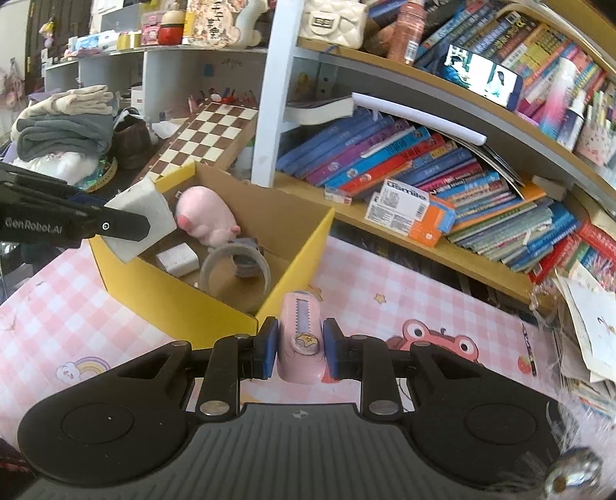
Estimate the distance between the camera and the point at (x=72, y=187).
about 0.161 meters

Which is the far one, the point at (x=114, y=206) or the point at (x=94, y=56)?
the point at (x=94, y=56)

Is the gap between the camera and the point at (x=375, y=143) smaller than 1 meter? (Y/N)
Y

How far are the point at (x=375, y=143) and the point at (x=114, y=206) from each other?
about 0.461 meters

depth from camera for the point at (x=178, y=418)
about 0.050 meters

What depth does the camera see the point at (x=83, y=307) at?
about 0.310 meters

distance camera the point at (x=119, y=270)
about 0.280 meters

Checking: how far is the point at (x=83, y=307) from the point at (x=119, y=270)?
about 0.113 meters

